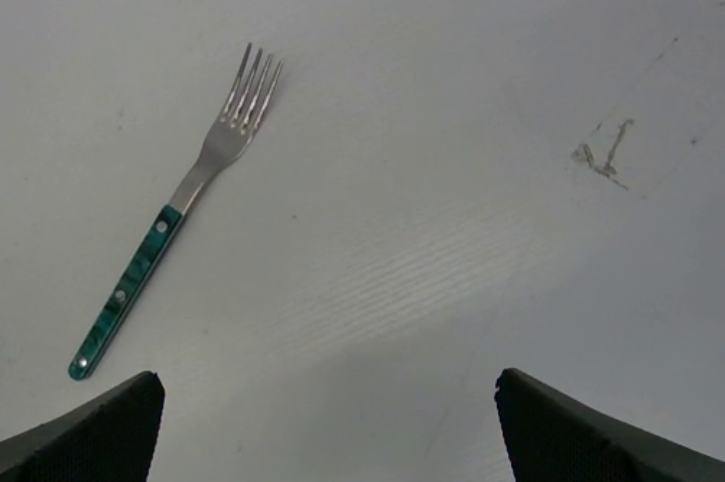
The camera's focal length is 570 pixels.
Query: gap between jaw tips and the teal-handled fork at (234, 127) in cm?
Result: 21.9
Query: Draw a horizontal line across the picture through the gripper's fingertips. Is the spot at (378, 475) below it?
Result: yes
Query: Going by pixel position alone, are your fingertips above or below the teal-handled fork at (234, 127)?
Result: below
